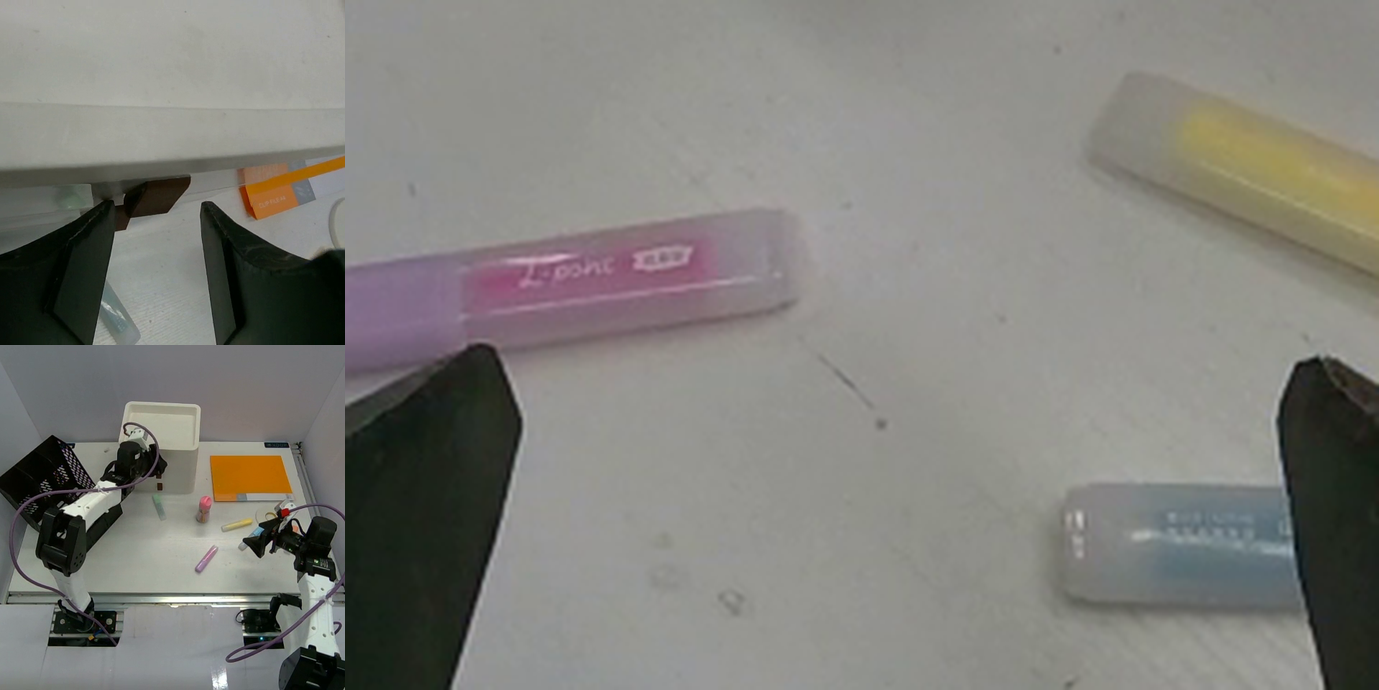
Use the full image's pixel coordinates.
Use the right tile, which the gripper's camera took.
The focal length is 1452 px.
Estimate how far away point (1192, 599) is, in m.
0.287
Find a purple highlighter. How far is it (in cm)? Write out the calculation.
Location: (531, 296)
Edge pixels: (522, 244), (538, 346)
Size in the image = sqrt((538 - 522)^2 + (346 - 244)^2) = 103 px
True size: about 2.3 cm
Distance from the camera = focal length * true size / size in the image = 1452 * 2.3 / 103 = 32.4 cm
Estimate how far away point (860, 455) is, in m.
0.310
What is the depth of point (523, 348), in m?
0.328
